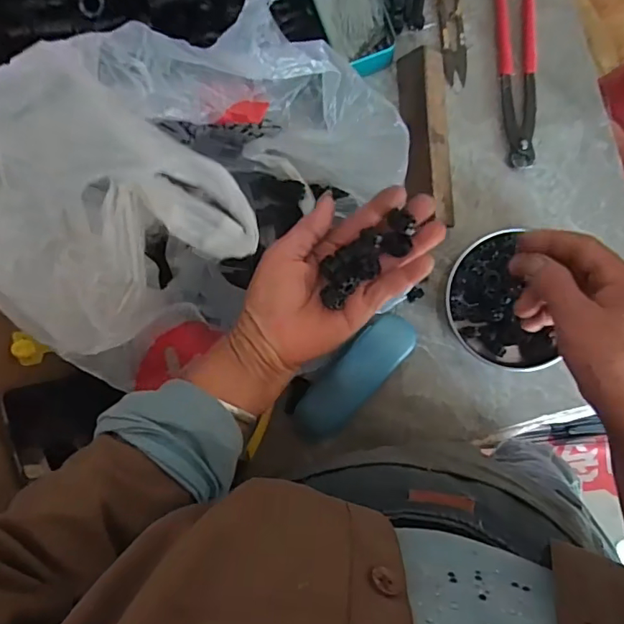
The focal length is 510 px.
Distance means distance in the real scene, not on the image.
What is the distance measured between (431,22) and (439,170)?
17.0 centimetres

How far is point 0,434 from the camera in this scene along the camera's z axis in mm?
401

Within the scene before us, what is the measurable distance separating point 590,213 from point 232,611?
0.54 m

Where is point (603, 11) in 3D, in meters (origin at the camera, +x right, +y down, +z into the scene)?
(0.802, -0.825, 1.397)

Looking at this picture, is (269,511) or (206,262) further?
(206,262)

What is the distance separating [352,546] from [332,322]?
18.3 cm

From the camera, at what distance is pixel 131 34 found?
26.5cm

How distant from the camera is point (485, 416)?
21.08 inches

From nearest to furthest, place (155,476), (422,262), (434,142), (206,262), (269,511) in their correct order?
1. (269,511)
2. (155,476)
3. (422,262)
4. (206,262)
5. (434,142)

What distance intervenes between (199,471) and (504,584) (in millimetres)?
181

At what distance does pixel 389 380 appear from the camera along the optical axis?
0.55 metres

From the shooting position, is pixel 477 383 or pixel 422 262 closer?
pixel 422 262

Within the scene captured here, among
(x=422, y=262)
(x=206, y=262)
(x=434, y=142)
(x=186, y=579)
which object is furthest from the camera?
(x=434, y=142)

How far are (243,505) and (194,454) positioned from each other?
99 millimetres

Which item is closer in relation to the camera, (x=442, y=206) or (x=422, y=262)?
(x=422, y=262)

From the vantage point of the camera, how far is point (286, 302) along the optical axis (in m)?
0.36

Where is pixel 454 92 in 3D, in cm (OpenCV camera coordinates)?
(15.7, -24.0, 56.0)

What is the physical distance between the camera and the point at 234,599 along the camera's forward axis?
17.0 centimetres

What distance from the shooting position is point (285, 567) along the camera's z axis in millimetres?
184

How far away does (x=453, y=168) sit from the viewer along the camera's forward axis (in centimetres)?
55.4

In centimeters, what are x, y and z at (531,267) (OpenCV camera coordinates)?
(15.3, -3.1, 35.2)

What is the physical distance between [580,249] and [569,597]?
0.732 feet

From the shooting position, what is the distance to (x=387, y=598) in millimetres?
189
